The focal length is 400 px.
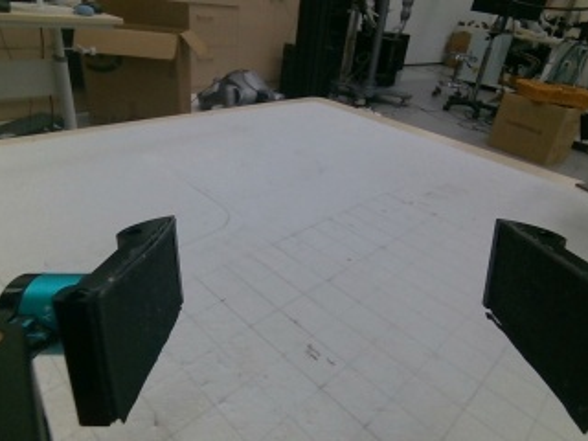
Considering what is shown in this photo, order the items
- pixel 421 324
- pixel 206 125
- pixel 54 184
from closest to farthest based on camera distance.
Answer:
pixel 421 324, pixel 54 184, pixel 206 125

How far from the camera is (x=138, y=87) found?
7.018 ft

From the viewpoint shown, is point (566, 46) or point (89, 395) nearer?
point (89, 395)

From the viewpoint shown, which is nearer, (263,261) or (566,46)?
(263,261)

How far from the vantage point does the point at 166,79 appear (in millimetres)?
2117

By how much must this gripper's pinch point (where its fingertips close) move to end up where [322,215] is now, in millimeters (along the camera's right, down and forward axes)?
(12, -11, 195)

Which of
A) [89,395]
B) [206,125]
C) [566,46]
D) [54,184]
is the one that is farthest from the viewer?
[566,46]

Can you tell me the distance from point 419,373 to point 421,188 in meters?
0.22

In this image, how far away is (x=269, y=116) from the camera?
0.53 metres

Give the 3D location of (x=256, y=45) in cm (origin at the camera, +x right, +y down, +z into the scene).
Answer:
(-27.0, -126.0, 285.7)

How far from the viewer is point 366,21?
342.2 cm

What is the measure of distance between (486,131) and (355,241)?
10.264 feet

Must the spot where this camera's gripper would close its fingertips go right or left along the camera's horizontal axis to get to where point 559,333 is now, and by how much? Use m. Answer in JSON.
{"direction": "right", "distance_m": 0.040}

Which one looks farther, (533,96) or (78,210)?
(533,96)

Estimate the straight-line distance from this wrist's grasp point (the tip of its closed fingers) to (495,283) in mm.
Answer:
43

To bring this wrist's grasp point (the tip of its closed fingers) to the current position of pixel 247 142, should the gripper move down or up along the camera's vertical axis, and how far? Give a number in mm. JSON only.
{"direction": "up", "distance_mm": 91}

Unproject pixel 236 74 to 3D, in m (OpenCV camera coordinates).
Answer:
(-0.363, -0.916, 2.496)

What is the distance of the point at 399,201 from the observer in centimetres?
34.5

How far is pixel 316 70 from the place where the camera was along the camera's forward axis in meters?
1.72

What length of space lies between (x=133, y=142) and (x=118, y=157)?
0.126ft

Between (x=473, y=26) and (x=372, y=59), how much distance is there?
4.412 ft

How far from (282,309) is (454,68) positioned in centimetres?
470.3

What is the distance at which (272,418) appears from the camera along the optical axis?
158 millimetres

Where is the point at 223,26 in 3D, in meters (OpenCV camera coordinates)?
(-0.464, -1.273, 2.608)

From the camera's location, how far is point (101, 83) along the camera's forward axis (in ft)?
6.99

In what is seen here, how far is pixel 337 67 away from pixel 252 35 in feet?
2.72

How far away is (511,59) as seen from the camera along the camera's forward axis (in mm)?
3739
